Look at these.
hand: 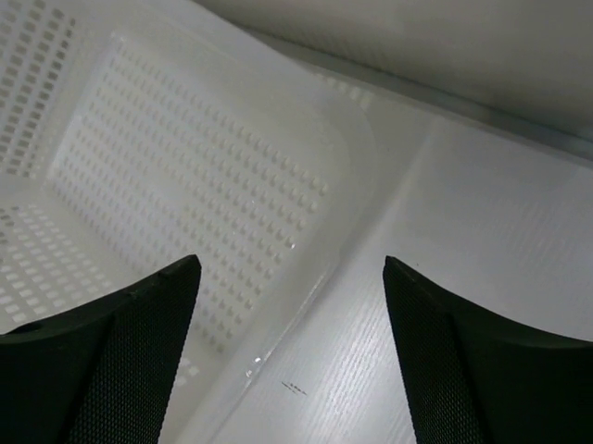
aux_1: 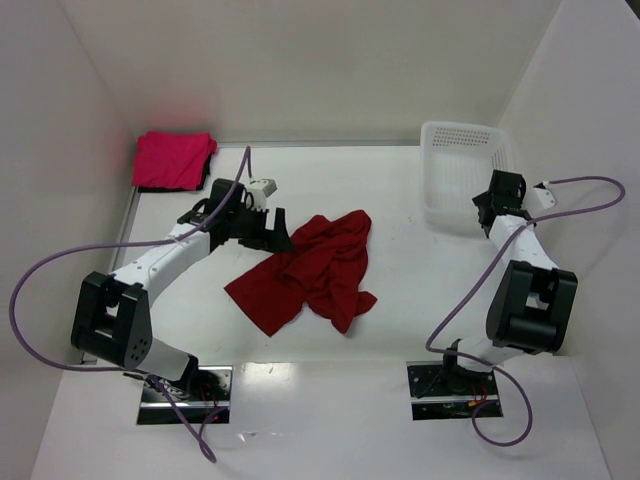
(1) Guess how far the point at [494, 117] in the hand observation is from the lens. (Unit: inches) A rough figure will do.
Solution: About 9 in
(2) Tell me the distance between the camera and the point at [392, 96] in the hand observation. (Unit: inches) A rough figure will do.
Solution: About 10 in
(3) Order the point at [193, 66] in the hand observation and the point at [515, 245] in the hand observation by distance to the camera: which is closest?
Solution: The point at [515, 245] in the hand observation
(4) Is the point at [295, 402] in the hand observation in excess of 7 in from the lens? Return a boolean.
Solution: True
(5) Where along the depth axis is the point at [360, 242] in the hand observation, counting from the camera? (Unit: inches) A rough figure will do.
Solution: About 10 in
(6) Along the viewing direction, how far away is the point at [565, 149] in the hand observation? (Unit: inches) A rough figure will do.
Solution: About 9 in
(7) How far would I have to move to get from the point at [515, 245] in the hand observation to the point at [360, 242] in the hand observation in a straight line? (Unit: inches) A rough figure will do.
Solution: About 4 in
